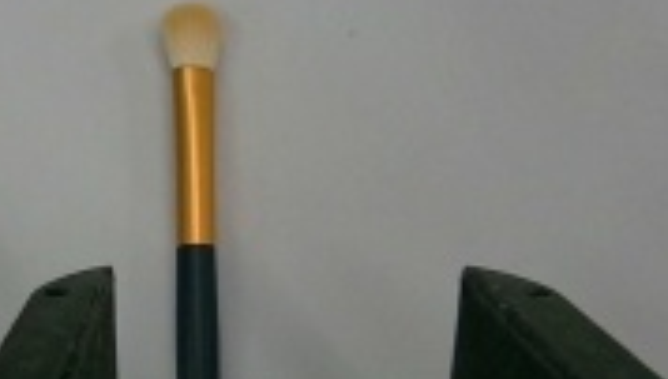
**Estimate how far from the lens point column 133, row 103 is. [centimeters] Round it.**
I'd estimate 16 centimeters.

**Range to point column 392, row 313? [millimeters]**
That's 158 millimeters.

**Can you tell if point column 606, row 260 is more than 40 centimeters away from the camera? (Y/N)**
N

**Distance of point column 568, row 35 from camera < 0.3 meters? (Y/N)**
Y

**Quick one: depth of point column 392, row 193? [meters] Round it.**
Point column 392, row 193 sits about 0.16 meters away.

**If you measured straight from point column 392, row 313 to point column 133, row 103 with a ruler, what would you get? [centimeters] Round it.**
I get 7 centimeters.

